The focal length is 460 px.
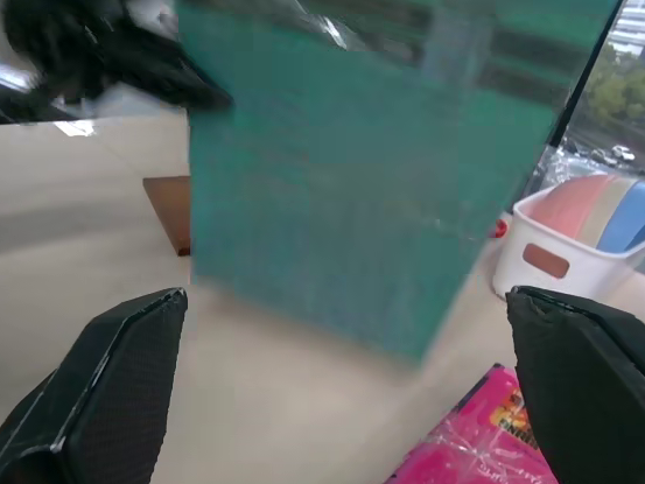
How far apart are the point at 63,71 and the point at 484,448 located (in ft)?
1.038

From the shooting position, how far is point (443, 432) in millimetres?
275

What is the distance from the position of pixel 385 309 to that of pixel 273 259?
0.265 ft

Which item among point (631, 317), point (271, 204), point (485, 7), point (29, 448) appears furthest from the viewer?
point (271, 204)

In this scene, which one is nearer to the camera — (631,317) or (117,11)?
(631,317)

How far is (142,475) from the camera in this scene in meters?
0.071

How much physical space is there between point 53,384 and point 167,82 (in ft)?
0.695

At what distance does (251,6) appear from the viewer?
9.03 inches

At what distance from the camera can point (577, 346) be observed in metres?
0.074

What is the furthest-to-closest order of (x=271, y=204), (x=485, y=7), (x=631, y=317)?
(x=271, y=204), (x=485, y=7), (x=631, y=317)

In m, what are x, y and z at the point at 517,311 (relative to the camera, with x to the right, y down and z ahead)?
(0.041, 0.015, 0.097)

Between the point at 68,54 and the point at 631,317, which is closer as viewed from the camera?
the point at 631,317

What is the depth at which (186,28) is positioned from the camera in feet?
0.787

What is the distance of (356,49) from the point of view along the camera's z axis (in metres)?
0.227

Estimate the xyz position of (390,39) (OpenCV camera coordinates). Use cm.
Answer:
(3.2, -9.6, 22.1)

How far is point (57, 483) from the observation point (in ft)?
0.179

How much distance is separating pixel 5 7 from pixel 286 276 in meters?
0.215

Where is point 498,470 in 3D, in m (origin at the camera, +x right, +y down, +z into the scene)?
(0.097, 0.126, 0.253)

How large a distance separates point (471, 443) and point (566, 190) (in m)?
0.309

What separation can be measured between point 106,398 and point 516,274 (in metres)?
0.450

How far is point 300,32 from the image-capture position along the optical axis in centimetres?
23.0

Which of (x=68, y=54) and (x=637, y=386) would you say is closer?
(x=637, y=386)

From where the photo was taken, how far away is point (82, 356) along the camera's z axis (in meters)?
0.066
